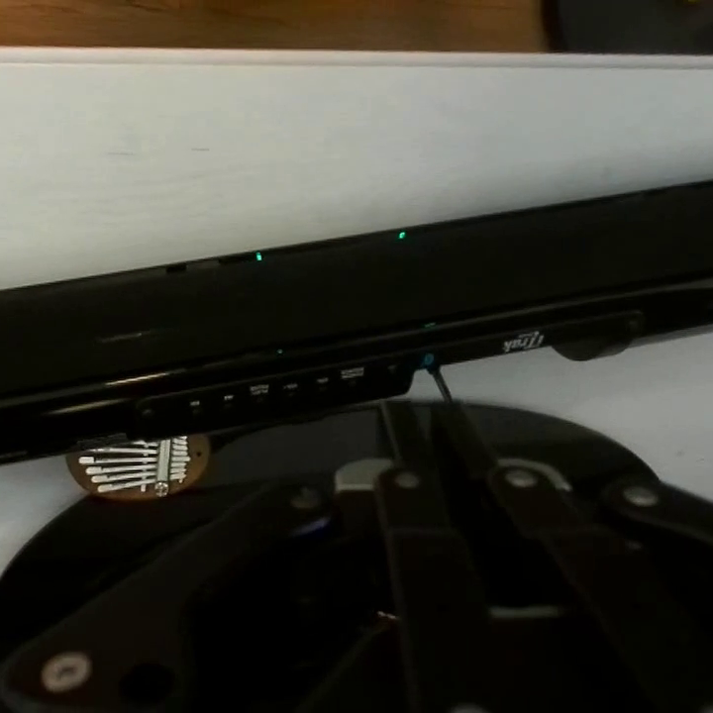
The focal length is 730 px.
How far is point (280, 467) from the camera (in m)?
0.387
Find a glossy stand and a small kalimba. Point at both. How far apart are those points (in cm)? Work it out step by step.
Glossy stand: pixel (550, 437), depth ≈ 40.9 cm
Small kalimba: pixel (144, 468), depth ≈ 34.9 cm
Gap in the image plane ≈ 21.6 cm
Depth gap = 40.9 − 34.9 = 6.0 cm
Distance = √(gap in the image plane² + depth gap²) = √(21.6² + 6.0²) = 22.4 cm
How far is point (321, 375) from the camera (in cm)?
29.0
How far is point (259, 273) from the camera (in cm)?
29.9
